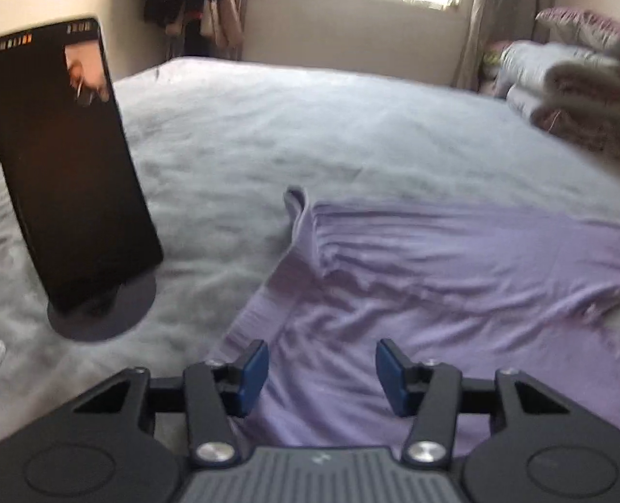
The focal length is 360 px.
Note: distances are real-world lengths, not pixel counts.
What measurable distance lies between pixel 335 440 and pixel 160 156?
42.0 cm

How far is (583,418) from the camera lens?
0.058m

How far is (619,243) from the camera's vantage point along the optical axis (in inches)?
14.18

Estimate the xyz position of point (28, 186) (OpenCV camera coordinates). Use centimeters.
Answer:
(-14.8, -3.6, 14.5)

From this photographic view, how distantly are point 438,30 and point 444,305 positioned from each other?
254.2 cm

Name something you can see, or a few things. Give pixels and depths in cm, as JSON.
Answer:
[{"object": "bed", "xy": [277, 124], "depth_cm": 59.8}, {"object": "purple shirt", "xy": [446, 269], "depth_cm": 27.7}]

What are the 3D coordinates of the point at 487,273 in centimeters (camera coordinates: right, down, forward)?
(14.9, 1.8, 27.7)

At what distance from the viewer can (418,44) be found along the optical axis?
2.140 metres

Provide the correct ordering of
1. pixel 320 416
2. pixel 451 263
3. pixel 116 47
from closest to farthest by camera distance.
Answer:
pixel 320 416
pixel 451 263
pixel 116 47

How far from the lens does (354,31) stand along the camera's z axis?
2.168 metres

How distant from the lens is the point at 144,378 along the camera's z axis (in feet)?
0.285

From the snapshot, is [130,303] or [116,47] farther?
[116,47]

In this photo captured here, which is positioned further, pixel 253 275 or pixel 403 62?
pixel 403 62

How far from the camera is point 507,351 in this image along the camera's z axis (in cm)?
20.2

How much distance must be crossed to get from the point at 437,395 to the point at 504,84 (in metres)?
1.926

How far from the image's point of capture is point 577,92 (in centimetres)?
80.2

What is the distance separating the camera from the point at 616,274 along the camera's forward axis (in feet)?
0.965

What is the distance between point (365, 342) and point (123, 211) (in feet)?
0.524
